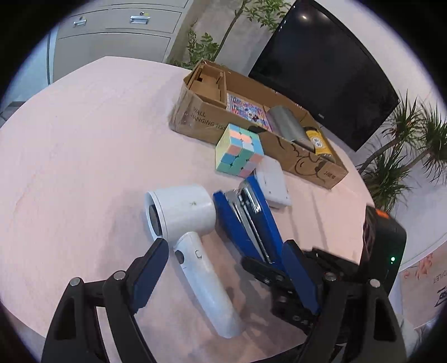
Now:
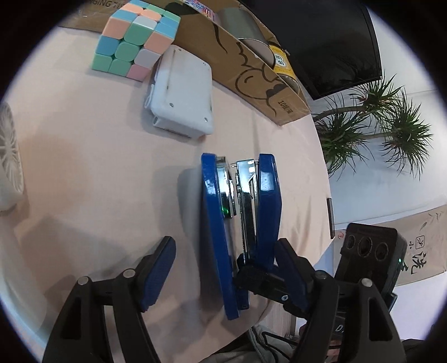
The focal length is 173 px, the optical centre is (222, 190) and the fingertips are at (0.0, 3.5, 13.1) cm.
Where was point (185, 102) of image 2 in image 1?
[275, 189]
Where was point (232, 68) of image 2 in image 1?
[291, 160]
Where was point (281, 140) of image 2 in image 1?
[332, 200]
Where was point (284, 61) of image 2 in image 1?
[320, 141]
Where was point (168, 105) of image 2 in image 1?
[268, 192]
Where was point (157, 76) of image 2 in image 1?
[256, 175]
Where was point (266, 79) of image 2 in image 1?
[313, 161]
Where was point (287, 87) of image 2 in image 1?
[327, 161]
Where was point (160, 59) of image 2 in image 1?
[256, 165]
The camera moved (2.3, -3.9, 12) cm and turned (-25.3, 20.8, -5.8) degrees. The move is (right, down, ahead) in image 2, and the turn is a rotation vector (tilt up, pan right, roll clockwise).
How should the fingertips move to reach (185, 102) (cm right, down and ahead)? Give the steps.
Match in image 1: (275, 189)
Lens distortion: too large to triangulate
Depth ≈ 12.3 cm
Right of the camera ≈ -3.0 cm
Down from the camera ≈ -7.0 cm
From the fingertips = (right, down, depth) - fingertips = (-3.0, -7.0, 12.3) - (0.0, 3.5, 13.1) = (-3.0, -10.5, -0.8) cm
Between the fingers? no
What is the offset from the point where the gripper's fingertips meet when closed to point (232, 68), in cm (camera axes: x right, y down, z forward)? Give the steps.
Match in image 1: (291, 160)
Lens distortion: too large to triangulate
Depth ≈ 17.1 cm
Right of the camera ≈ 1.2 cm
Down from the camera ≈ -14.7 cm
From the fingertips = (right, down, depth) - fingertips = (1.2, -14.7, 17.1) - (0.0, 3.5, 13.1) = (1.2, -18.2, 4.0) cm
Between the fingers? no
